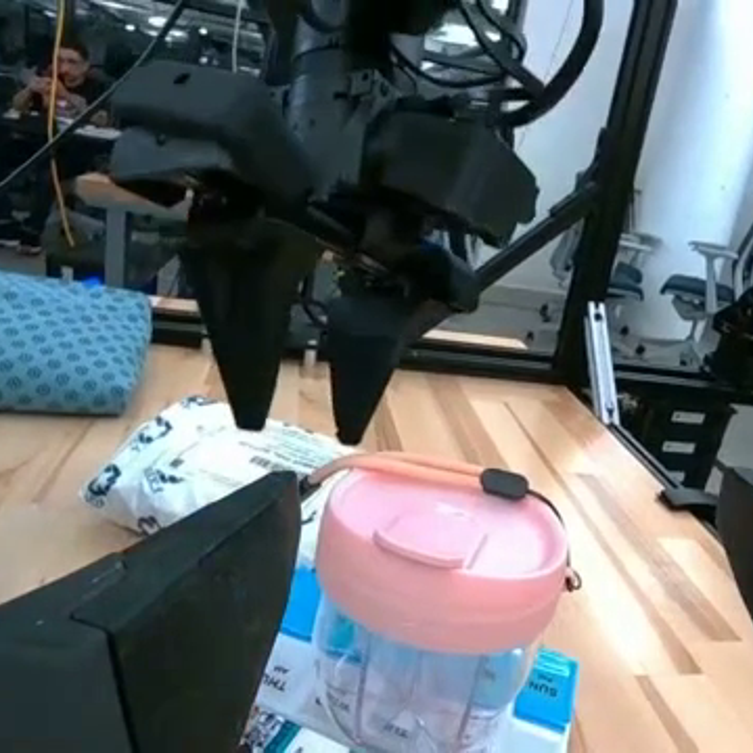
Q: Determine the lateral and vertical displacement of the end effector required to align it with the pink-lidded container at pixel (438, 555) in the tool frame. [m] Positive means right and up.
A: (-0.015, -0.062)
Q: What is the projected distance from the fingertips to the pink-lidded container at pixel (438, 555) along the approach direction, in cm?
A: 7.7
